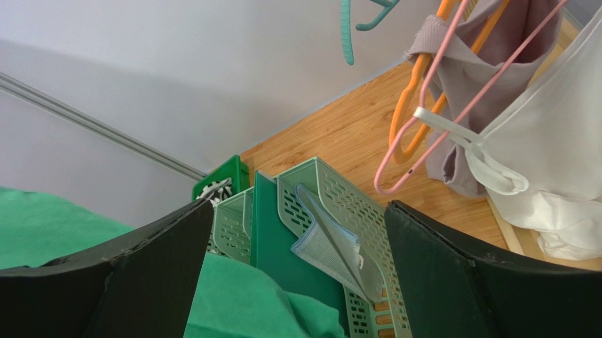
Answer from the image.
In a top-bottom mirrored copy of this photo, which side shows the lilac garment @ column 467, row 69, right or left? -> Right
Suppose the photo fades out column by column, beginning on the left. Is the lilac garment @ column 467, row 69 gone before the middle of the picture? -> No
